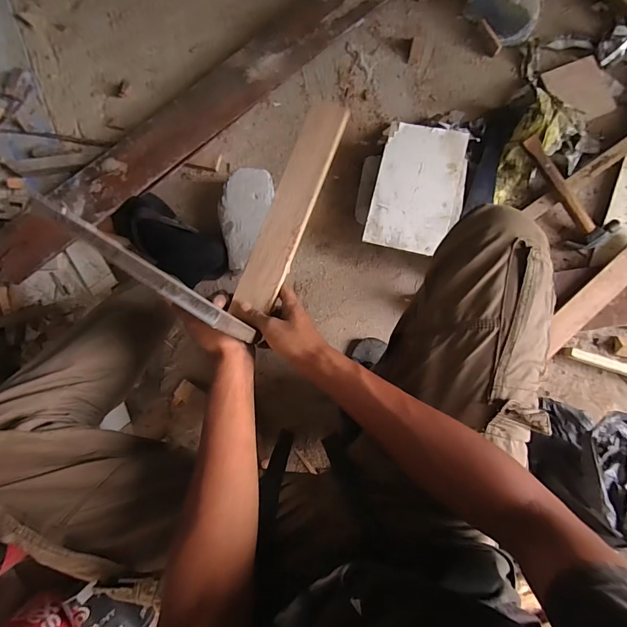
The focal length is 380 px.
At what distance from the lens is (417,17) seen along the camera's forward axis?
0.83m

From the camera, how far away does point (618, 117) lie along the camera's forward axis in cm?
76.4

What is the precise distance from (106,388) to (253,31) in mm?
815

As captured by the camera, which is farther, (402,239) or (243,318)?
(402,239)

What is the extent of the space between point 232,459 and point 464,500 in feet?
0.76

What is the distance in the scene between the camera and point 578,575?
253 mm

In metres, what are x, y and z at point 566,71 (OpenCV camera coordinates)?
(0.525, -0.501, 0.779)

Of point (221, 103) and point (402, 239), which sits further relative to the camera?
point (221, 103)

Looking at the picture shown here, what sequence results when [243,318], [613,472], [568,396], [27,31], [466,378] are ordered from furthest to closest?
[27,31] > [568,396] > [613,472] > [243,318] > [466,378]

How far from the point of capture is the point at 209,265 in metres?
0.78

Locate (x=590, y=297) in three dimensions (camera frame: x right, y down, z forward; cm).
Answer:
(51.9, -3.1, 70.3)

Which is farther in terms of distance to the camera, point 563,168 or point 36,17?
point 36,17

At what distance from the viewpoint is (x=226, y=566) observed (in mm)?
341

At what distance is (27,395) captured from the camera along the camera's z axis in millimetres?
464

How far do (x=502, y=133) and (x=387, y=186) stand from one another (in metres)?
0.28

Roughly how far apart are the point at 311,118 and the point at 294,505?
0.50 meters

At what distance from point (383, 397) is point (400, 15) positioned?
2.860 feet

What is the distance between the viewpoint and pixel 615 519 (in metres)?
0.58

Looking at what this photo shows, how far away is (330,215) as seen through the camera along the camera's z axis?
2.609 ft

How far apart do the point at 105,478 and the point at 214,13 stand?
974mm

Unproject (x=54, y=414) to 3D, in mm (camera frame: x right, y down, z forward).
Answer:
(-337, 131, 488)

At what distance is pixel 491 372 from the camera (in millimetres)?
405

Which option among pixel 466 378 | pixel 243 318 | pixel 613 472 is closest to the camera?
pixel 466 378
